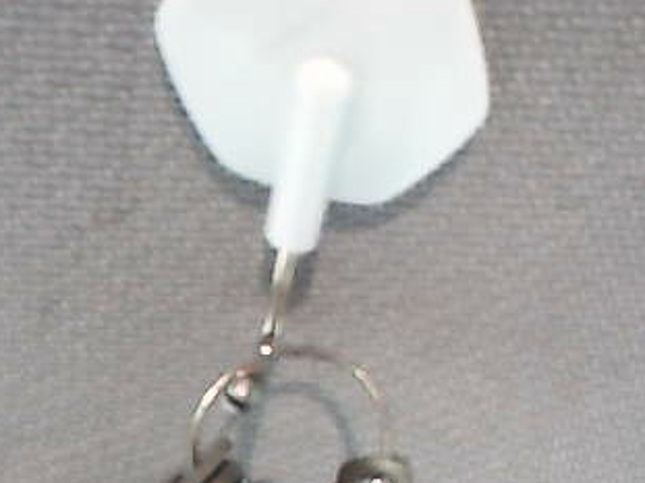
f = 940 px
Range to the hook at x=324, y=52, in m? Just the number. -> 0.099
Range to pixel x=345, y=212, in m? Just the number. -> 0.112
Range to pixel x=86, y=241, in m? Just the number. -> 0.119
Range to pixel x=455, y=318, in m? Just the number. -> 0.118
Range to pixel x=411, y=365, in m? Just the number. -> 0.124
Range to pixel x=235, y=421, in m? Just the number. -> 0.132
